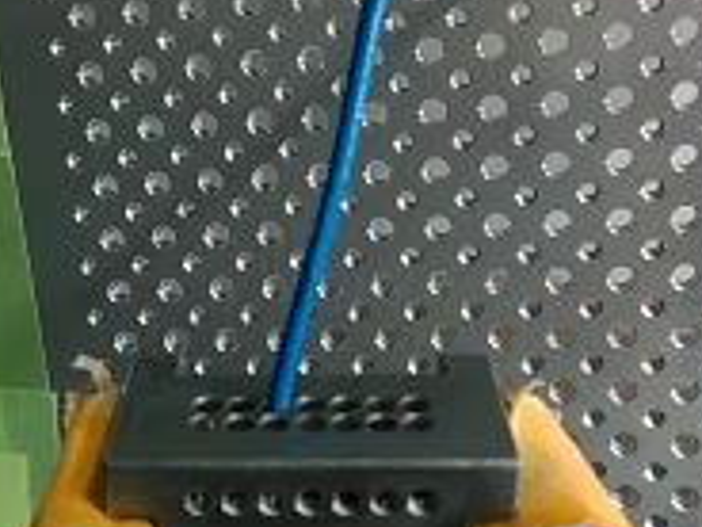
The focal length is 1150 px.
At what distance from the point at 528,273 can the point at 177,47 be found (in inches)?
5.66

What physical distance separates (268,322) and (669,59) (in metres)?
0.16

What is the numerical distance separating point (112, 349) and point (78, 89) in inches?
3.85

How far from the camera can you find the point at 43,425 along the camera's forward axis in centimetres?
44.4

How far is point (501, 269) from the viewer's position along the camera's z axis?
1.310 feet

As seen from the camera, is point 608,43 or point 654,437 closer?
point 608,43

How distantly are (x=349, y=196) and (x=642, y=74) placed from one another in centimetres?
10.4

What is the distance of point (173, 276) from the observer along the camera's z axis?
418mm

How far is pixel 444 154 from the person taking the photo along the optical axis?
39.1 centimetres

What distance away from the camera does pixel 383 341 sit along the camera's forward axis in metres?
0.42

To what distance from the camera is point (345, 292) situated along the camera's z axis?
1.343 feet

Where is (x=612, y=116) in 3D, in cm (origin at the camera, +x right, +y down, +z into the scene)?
(8.5, -4.8, 37.9)

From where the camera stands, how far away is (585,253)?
39.7cm

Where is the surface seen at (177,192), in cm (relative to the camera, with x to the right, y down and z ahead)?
(-6.2, -2.5, 40.9)

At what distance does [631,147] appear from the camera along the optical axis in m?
0.38

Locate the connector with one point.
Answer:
(310,452)

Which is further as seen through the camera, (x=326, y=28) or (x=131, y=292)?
(x=131, y=292)

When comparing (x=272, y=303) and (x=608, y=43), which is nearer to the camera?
(x=608, y=43)
